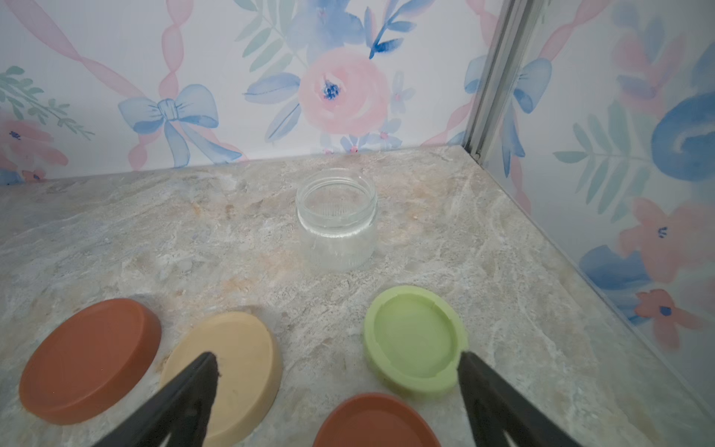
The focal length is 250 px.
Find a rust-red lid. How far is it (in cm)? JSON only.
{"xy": [93, 359], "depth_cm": 19.2}
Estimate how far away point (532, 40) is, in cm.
32.2
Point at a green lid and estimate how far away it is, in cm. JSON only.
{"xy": [415, 334], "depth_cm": 20.0}
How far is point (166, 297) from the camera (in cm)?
24.3
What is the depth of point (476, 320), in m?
0.22
